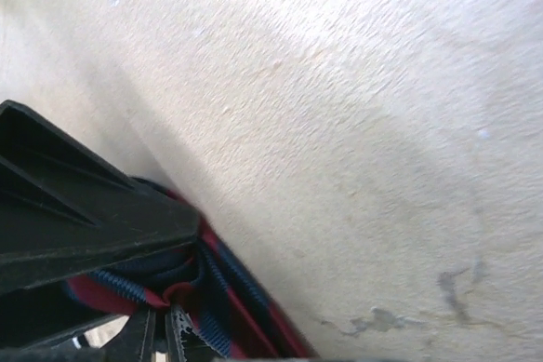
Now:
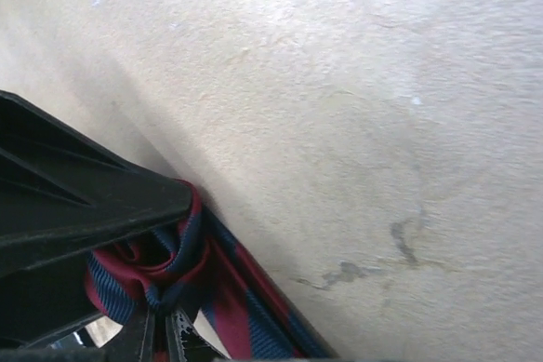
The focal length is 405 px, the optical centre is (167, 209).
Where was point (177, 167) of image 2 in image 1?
[190, 185]
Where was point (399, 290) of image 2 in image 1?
[443, 349]
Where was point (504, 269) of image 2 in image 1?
out of view
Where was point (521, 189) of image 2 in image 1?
out of view
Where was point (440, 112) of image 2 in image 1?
[514, 148]
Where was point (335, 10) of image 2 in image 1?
[388, 22]
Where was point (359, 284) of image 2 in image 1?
[394, 335]
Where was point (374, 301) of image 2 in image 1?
[411, 357]
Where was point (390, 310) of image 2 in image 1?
out of view
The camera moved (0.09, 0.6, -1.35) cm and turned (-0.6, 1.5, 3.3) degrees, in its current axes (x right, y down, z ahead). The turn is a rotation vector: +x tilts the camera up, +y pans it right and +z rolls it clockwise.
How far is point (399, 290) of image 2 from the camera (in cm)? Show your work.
Match in image 1: (443, 349)
Lens distortion: small
Without the rotation = (443, 349) rotated by (0.6, -1.5, -3.3) degrees = (434, 326)
Parallax in y = 326 - 290 = 36 px
Pixels from centre = 326 - 209 = 117 px
Depth = (focal length * move down - pixels from centre * move ahead) / parallax = (405 * 0.6 - 117 * (-1.35)) / 36 = (243 - (-157.95)) / 36 = 400.95 / 36 = 11.1 cm
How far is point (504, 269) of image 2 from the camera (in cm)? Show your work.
Match in image 1: out of view, so can't triangulate
Estimated depth ≈ 8.8 cm
